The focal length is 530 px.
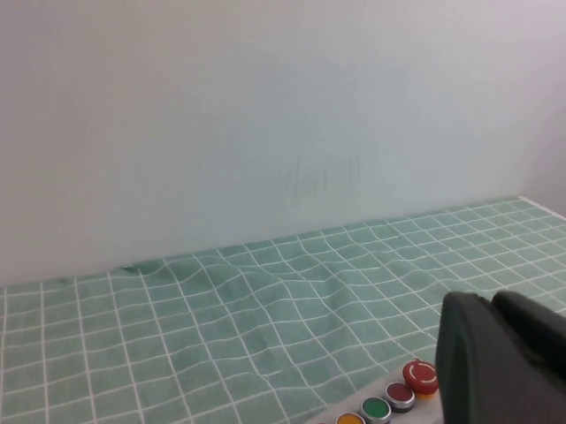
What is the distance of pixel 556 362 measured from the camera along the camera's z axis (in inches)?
3.39

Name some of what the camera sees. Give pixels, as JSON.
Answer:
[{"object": "mushroom button", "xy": [422, 377]}]

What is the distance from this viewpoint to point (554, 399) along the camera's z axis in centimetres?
7.5

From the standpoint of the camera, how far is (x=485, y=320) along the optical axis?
0.10m

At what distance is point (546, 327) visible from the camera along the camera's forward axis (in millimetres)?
96

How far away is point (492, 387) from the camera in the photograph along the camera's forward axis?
0.08 metres

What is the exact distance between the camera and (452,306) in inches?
4.32

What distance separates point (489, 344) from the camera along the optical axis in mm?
91
